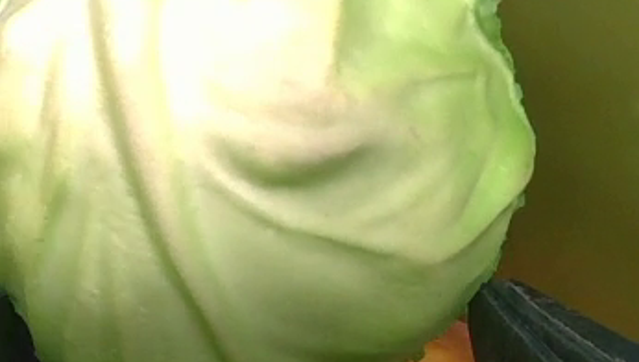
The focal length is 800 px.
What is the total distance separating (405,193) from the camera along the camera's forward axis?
0.107 m

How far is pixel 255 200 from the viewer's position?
101mm

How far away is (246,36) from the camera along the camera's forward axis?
101mm

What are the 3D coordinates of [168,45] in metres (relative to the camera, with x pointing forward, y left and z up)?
(0.101, 0.019, 0.017)

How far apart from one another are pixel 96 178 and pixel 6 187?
0.050ft

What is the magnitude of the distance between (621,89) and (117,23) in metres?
0.095

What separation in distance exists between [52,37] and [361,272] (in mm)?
52

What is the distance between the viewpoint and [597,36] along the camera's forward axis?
15.2cm

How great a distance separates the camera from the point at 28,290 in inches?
4.29

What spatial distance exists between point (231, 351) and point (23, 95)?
1.74 inches

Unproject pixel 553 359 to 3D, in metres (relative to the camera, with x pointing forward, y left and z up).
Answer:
(0.113, -0.032, -0.025)

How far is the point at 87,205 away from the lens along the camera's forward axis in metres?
0.102

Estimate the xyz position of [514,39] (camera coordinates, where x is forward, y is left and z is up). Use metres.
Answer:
(0.171, -0.040, 0.030)

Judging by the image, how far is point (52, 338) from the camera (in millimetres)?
111

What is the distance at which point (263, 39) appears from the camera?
0.330ft

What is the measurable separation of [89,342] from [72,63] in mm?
39

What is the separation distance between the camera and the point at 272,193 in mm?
101
